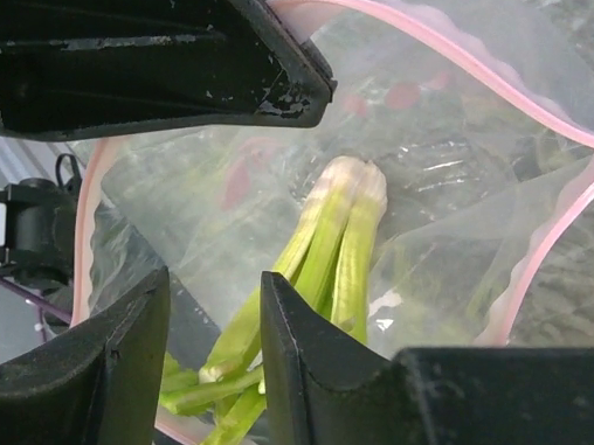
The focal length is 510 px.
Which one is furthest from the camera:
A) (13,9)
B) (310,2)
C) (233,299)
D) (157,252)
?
(157,252)

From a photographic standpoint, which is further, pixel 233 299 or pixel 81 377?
pixel 233 299

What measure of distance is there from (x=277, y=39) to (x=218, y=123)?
0.086ft

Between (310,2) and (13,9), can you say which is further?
(310,2)

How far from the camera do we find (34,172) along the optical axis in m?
0.583

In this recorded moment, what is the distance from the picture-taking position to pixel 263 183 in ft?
1.570

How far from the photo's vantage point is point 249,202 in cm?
48.0

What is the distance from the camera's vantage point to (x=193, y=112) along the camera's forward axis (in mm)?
124

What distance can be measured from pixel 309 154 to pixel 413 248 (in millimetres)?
123

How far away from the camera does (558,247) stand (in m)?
0.390

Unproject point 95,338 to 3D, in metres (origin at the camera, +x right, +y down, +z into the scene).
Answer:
(-0.036, 0.021, 0.088)

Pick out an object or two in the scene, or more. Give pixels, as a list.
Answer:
- pale green celery stalk (331, 234)

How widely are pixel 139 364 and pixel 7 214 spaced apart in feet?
1.149

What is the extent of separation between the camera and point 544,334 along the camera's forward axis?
0.382 m

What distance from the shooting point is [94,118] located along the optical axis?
0.115 metres

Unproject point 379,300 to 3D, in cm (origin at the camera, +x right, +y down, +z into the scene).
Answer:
(6.5, 6.3, 42.3)

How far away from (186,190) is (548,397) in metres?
0.492

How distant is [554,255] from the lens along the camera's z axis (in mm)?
390
